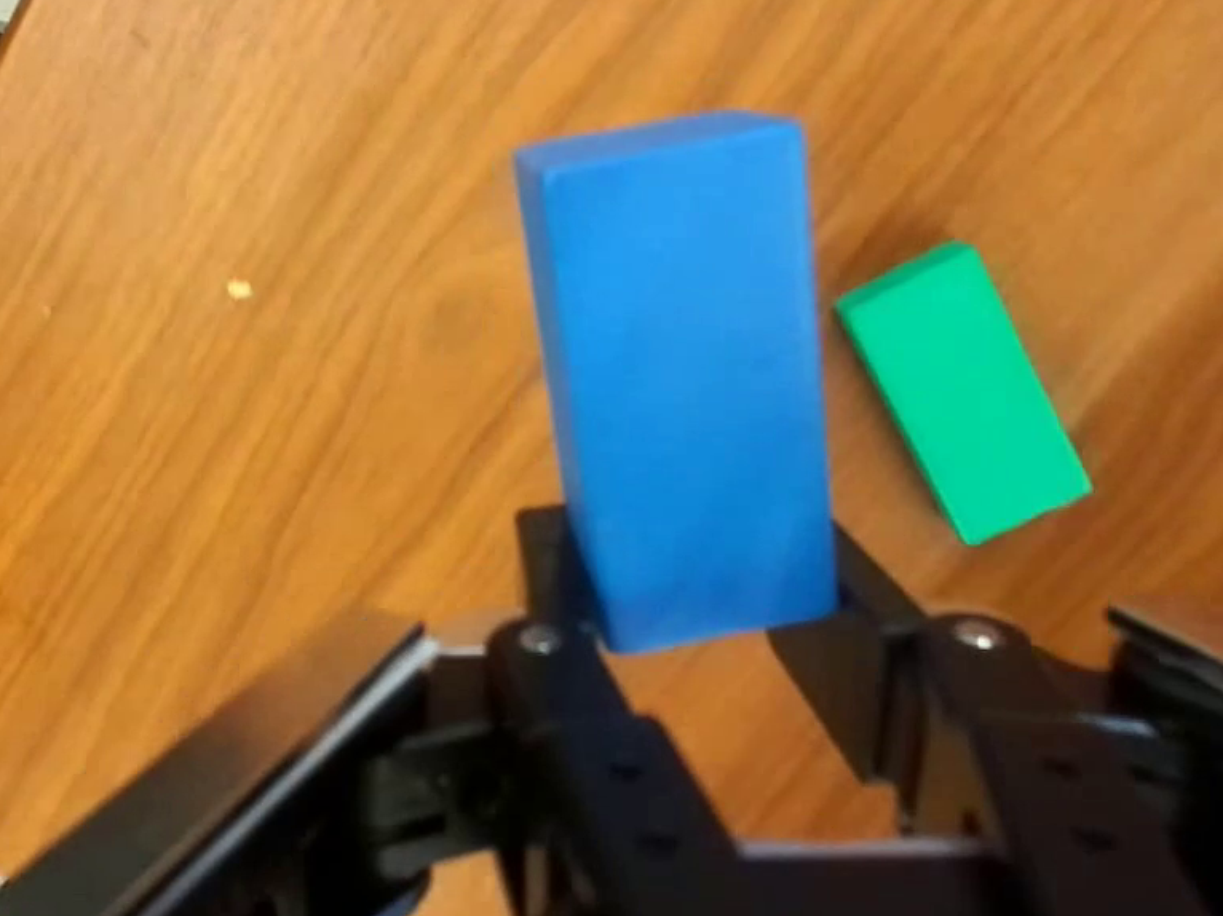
- length of the green block near (965,399) (cm): 6
- width of the green block near (965,399) (cm): 3
- greater camera distance (the green block near (965,399), the table near (270,487)): table
- direct distance the table near (270,487)–the blue block near (693,375) (cm): 17
